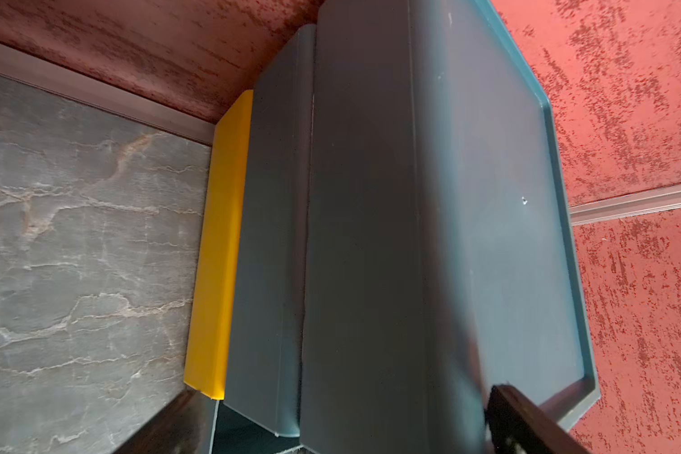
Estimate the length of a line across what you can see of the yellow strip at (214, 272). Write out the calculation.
Real size: about 19.6 cm
Endpoints: (203, 393), (231, 107)
Size in pixels = sqrt((231 - 203)^2 + (393 - 107)^2) = 287 px
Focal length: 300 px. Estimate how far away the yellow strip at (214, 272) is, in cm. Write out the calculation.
Distance from the camera = focal length * real size / size in pixels = 300 * 19.6 / 287 = 20.5 cm
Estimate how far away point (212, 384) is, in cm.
18.3
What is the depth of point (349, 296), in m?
0.114
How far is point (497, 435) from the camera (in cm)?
9.0
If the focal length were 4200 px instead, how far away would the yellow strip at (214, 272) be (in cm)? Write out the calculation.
Distance from the camera = focal length * real size / size in pixels = 4200 * 19.6 / 287 = 286.8 cm
